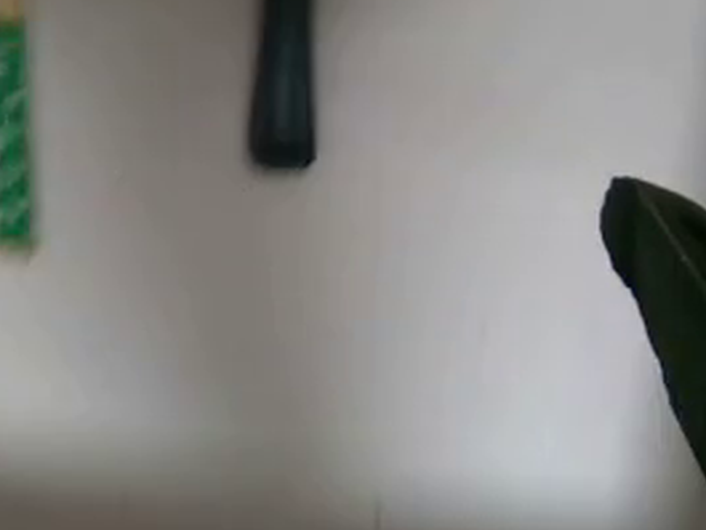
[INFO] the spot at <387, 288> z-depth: 286 mm
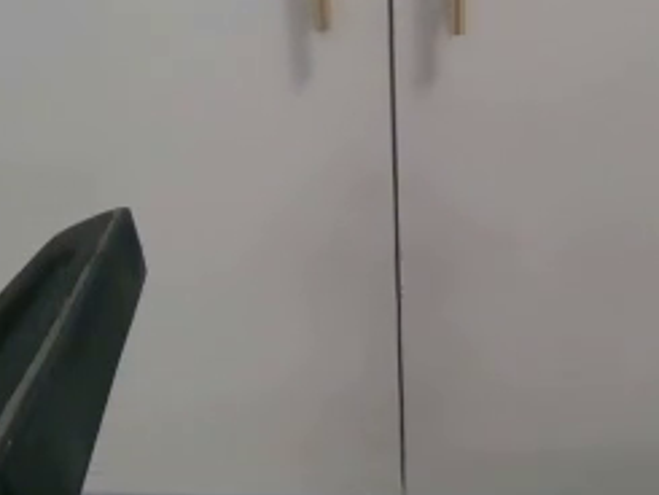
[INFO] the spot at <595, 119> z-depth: 587 mm
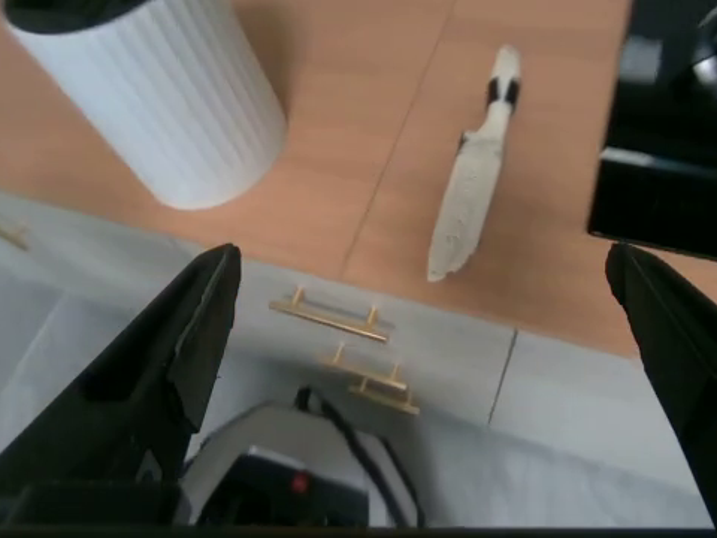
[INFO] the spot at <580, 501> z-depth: 998 mm
